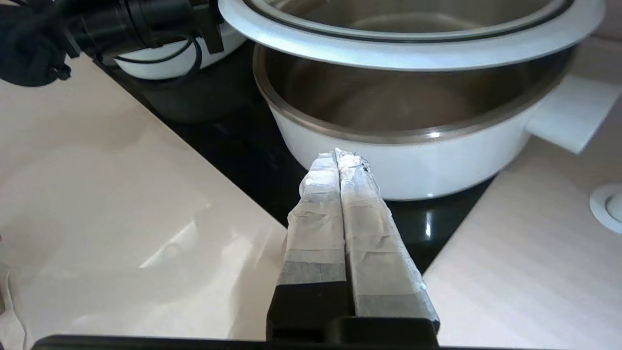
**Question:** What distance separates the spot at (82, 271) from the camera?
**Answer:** 0.370 metres

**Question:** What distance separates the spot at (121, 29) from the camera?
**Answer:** 0.299 metres

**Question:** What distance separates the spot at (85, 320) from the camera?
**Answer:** 0.333 metres

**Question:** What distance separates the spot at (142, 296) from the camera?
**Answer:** 0.333 metres

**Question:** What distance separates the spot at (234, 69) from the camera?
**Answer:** 0.552 metres

